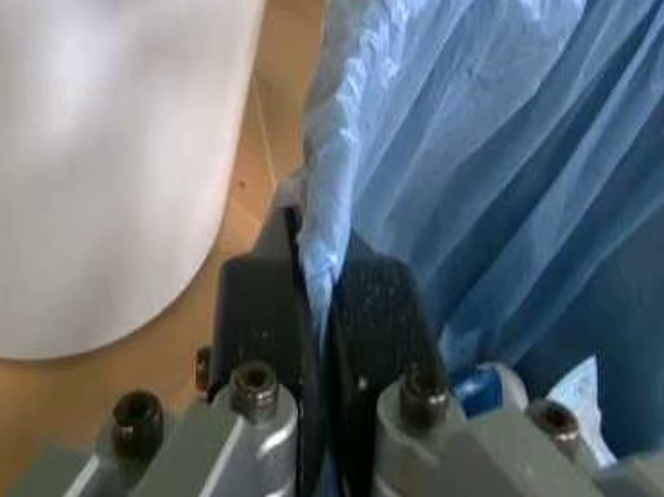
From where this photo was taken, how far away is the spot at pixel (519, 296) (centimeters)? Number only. 25.9
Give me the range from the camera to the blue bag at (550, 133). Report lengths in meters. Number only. 0.208
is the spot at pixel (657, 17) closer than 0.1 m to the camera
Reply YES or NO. NO
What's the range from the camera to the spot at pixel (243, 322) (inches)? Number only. 3.9
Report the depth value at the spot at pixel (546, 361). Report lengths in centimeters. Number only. 27.5
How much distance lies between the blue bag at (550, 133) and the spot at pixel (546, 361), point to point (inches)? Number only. 3.8
